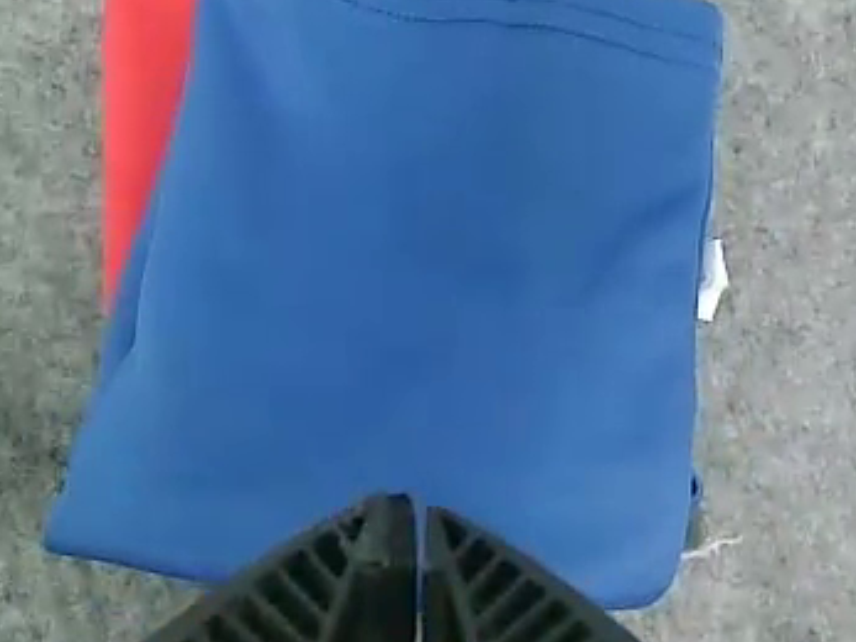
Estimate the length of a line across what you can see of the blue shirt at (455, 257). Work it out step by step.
Real size: about 18.1 cm
Endpoints: (107, 224), (726, 284)
Size in the image = sqrt((726 - 107)^2 + (284 - 224)^2) = 622 px
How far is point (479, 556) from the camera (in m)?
0.126
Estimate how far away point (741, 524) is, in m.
0.359
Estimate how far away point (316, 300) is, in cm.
26.6
